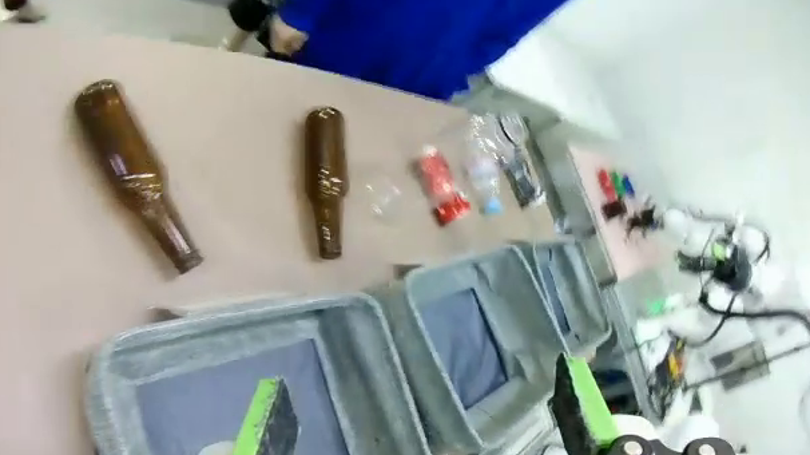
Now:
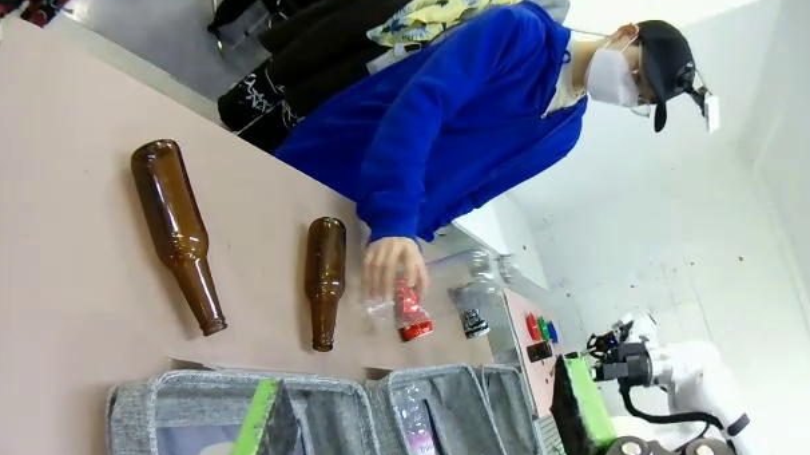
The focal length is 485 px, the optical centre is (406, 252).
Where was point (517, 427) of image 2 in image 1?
[585, 301]
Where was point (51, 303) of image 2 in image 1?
[12, 284]
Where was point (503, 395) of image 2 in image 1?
[567, 268]
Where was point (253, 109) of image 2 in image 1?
[264, 5]
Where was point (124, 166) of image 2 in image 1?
[70, 116]
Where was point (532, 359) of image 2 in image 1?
[608, 217]
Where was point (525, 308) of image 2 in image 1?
[595, 164]
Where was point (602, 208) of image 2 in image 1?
[664, 51]
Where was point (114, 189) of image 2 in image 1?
[62, 146]
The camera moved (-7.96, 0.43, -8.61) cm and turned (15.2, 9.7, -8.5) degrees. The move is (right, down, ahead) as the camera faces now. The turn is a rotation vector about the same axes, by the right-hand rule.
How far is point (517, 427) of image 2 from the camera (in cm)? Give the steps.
In image 1: (585, 301)
Lens distortion: too large to triangulate
Depth ≈ 106.5 cm
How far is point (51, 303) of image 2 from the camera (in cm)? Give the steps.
In image 1: (12, 284)
Lens distortion: too large to triangulate
Depth ≈ 31.2 cm
